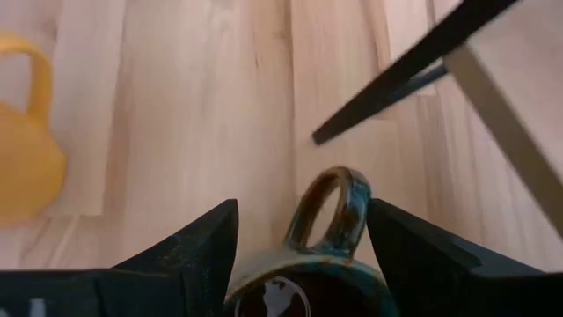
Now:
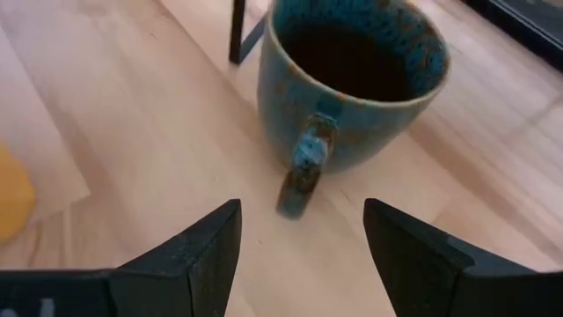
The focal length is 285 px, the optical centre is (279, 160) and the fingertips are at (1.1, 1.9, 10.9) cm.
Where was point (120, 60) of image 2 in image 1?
[207, 74]
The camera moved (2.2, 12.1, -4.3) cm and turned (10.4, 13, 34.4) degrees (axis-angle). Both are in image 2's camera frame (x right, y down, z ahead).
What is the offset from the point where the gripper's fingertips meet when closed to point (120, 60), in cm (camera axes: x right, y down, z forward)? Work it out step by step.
In image 1: (207, 74)
Lens distortion: small
Without the rotation = (207, 74) rotated by (-10.4, -13, -34.4) degrees = (114, 199)
Shift in y = 199 − 60 = 139 px
Pixels from centre = 199 − 160 = 39 px
Depth = (focal length × move down − pixels from centre × move ahead) ÷ shift = (285 × 12.1 − 39 × (-4.3)) ÷ 139 = (3448.5 − (-167.7)) ÷ 139 = 3616.2 ÷ 139 = 26.0 cm
Right of the camera ≈ -14.7 cm
Down from the camera ≈ -9.2 cm
Offset = (right, down, depth) − fingertips = (-14.7, -9.2, 26.0) − (1.1, 1.9, 10.9) = (-15.8, -11.1, 15.1) cm
If I closed now, would that point be between the fingertips? no
